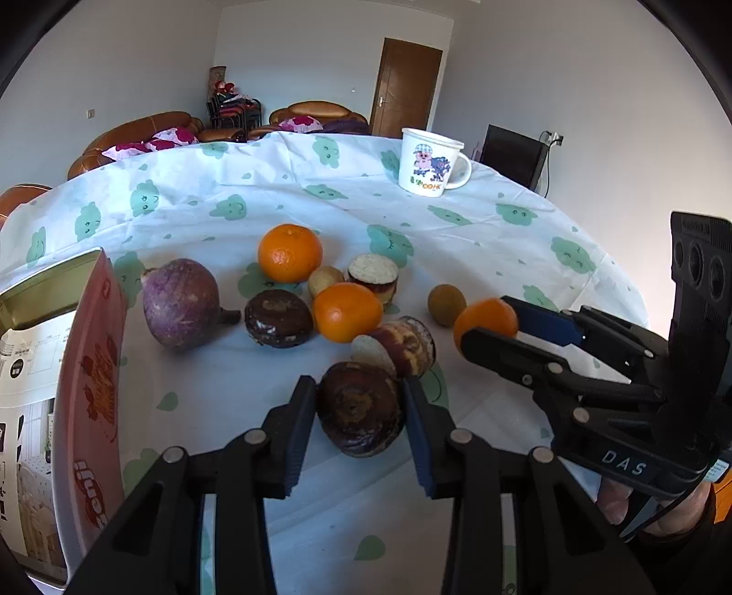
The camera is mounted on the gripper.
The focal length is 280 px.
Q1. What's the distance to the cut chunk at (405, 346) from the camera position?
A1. Roughly 12.5cm

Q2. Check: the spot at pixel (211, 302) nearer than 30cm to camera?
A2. Yes

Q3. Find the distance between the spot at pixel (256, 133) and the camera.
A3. Roughly 270.8cm

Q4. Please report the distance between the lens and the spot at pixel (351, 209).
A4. Roughly 30.4cm

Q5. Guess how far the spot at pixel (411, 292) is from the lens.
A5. Roughly 20.6cm

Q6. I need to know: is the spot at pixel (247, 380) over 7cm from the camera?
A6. Yes

